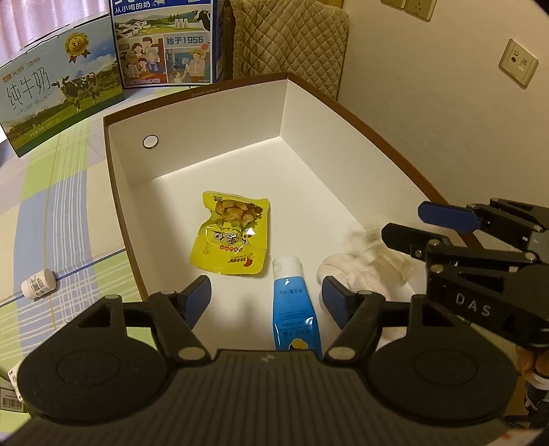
dist pixel column 302, row 315 to pixel column 145, row 40 (cm) ... 54.6
farther target (pixel column 426, row 162, pixel column 145, row 40) ... pixel column 426, row 162
pixel column 364, row 394 vs pixel column 451, row 105 closest ... pixel column 364, row 394
distance camera to pixel column 302, row 315 (cm) ... 22.5
distance camera to pixel column 161, row 187 (cm) ... 31.6
measured depth of pixel column 314, row 261 (cm) ... 28.1
Euclidean pixel column 161, row 187–pixel column 451, row 105 (cm) ... 68.8
